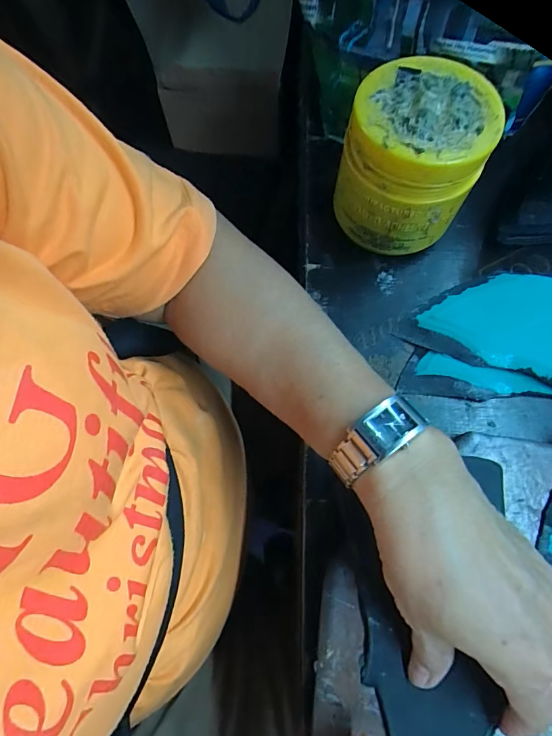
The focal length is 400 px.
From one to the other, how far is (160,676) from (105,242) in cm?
27.9

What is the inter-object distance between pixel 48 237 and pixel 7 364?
0.07m

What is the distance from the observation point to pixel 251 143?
22.28 inches

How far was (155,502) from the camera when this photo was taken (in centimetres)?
22.3

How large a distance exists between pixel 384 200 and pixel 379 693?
29.3 centimetres

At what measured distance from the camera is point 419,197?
256mm

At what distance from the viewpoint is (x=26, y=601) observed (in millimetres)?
163

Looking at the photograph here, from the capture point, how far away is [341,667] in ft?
0.76

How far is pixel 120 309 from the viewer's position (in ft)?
0.83

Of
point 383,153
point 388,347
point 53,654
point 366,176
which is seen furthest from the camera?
point 388,347

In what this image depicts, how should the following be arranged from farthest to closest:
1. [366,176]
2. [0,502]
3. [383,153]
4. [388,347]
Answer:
[388,347] → [366,176] → [383,153] → [0,502]

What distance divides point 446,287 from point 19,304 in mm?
278

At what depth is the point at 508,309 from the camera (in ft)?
0.99

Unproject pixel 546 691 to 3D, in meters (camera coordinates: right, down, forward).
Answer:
(0.115, 0.137, 0.171)

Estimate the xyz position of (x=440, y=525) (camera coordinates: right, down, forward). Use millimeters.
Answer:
(69, 66, 170)

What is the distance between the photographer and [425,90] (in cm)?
24.0

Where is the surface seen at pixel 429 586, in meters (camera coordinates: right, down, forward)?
(0.064, 0.091, 0.168)

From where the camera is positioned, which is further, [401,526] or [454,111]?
[454,111]

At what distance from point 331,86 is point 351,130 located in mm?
117

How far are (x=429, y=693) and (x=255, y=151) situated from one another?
62.4 centimetres

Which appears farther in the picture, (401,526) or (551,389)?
(551,389)

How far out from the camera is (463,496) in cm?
17.6

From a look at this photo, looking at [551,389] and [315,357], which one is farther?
[551,389]
